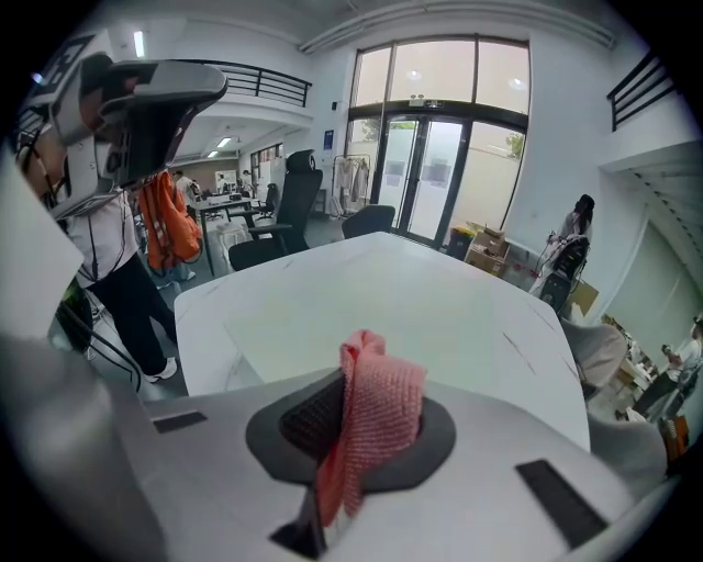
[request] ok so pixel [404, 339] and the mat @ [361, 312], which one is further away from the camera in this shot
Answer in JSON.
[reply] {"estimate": "mat @ [361, 312]"}
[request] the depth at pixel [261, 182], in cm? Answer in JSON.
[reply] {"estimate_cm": 489.0}
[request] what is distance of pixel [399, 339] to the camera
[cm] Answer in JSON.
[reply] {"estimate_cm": 23.0}
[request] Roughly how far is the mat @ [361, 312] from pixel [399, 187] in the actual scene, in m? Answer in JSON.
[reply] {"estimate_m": 3.591}
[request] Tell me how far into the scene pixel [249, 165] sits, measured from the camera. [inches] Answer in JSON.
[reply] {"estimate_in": 198.0}
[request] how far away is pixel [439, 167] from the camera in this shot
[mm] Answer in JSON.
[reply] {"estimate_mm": 2432}
